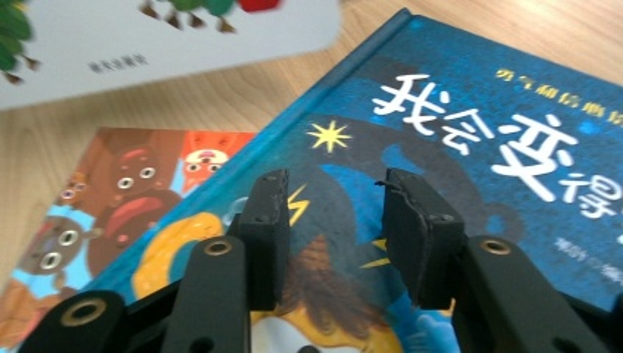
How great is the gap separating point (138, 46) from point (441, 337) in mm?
163

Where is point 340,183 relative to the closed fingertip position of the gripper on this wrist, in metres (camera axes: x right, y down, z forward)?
(0.002, -0.004, 0.009)

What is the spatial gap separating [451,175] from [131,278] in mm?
120

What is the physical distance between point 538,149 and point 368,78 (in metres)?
0.076

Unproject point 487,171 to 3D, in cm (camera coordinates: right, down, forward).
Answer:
(6.7, -0.2, 12.0)

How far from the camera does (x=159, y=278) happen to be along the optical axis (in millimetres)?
107

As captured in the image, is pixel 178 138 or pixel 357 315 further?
pixel 178 138

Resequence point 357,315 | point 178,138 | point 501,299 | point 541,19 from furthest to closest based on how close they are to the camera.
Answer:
point 541,19 > point 178,138 > point 357,315 > point 501,299

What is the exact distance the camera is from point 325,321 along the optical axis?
0.096m

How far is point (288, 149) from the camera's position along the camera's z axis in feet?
0.432

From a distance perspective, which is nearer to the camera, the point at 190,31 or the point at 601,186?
the point at 601,186

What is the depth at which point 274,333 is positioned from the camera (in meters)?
0.095

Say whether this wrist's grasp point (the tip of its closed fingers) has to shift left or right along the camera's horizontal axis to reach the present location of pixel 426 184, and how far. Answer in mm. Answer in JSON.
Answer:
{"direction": "right", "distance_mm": 21}

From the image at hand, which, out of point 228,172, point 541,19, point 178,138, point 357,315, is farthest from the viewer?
point 541,19

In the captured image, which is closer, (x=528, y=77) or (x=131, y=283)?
(x=131, y=283)

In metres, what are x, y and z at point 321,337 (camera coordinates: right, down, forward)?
(0.003, 0.048, 0.094)

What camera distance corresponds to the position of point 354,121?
0.450 feet

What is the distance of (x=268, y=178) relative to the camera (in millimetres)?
90

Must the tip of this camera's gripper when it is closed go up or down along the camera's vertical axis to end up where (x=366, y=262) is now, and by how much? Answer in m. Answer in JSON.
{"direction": "down", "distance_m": 0.022}

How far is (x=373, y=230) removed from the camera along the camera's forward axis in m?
0.110

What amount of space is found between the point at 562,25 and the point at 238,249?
0.258 meters

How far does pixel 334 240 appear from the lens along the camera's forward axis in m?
0.110

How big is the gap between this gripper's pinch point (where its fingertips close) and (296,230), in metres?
0.019

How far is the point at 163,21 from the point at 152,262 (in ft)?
0.328

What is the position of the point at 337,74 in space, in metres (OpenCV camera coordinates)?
(0.013, -0.049, 0.155)

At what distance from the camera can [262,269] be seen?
72mm

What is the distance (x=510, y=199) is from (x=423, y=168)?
3.1cm
